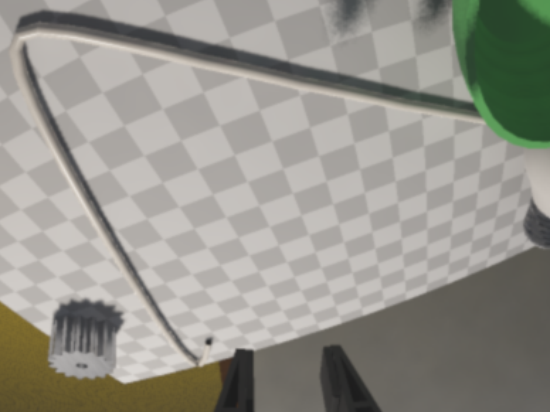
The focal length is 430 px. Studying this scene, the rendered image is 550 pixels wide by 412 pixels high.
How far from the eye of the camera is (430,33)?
0.447ft

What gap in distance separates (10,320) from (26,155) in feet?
4.63

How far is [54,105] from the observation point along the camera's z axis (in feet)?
0.42

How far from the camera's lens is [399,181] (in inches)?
7.36

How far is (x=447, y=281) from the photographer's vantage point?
0.26 m

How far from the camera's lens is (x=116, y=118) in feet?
0.45

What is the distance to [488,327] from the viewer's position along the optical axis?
0.53 meters

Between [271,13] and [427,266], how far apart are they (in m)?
0.18

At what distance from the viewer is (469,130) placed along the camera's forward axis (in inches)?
6.82

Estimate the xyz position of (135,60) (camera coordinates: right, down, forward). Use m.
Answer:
(-0.043, -0.045, 0.124)

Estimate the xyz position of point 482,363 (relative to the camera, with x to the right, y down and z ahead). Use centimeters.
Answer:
(27.6, 20.6, 50.4)

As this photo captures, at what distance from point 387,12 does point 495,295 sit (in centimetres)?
54.6

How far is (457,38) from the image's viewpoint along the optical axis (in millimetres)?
106
